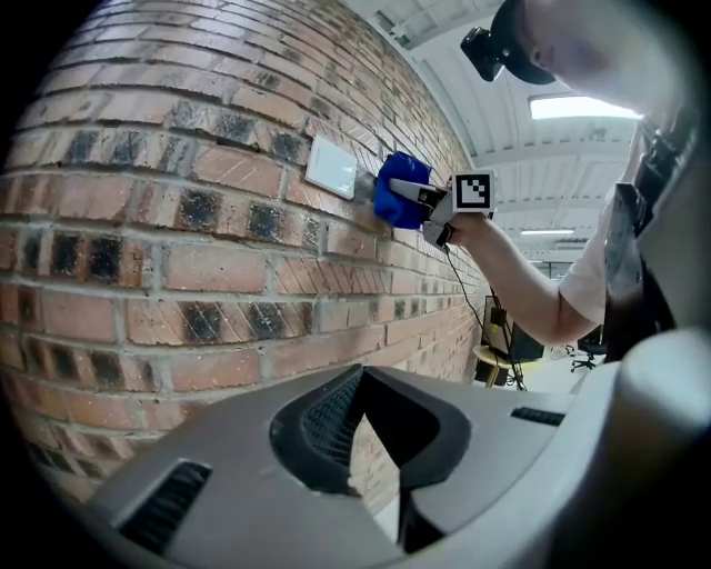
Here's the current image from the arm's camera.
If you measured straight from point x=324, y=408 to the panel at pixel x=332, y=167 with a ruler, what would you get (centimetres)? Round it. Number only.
30
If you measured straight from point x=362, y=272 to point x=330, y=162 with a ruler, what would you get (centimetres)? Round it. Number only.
20
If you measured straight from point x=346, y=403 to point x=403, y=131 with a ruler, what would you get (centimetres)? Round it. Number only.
64
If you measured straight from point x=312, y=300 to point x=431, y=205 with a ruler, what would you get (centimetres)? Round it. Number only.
26
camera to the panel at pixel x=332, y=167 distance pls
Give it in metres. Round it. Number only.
0.24
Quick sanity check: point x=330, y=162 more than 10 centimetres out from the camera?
yep
